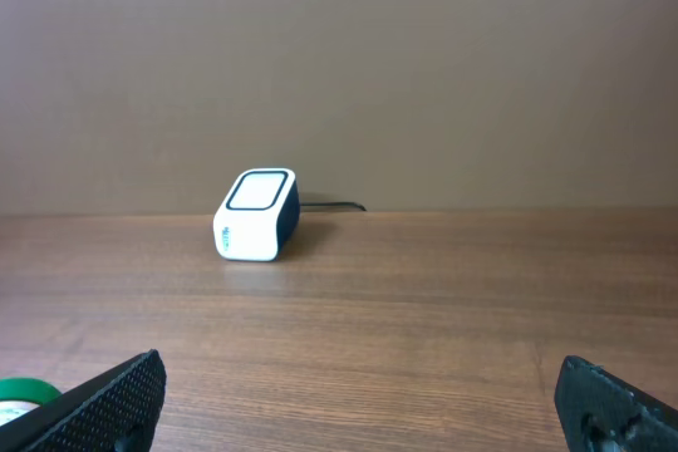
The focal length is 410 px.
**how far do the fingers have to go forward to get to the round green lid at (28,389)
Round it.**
Estimated 13 centimeters.

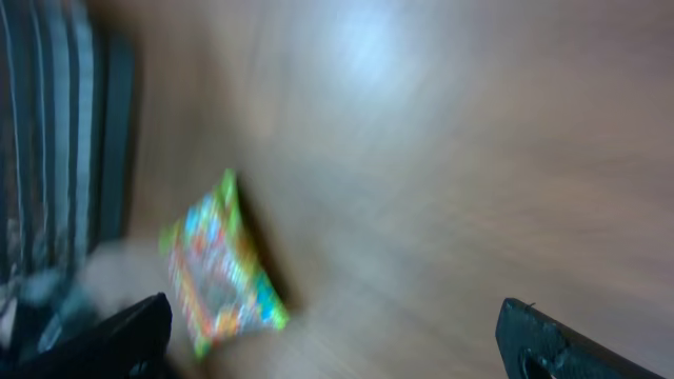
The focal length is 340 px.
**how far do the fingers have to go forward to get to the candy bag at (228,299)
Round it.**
Estimated 17 centimeters.

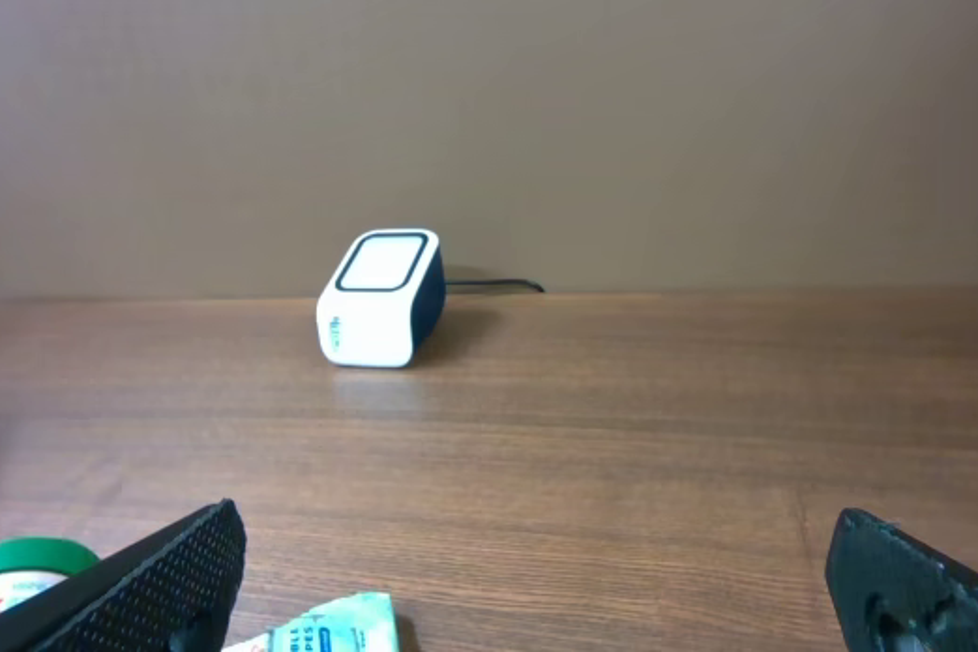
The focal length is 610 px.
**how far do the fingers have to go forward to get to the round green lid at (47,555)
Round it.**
Estimated 13 centimeters.

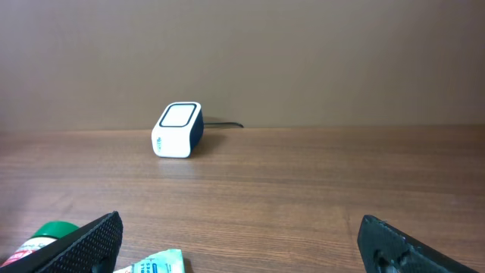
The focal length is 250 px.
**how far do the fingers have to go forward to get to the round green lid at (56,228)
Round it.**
Estimated 14 centimeters.

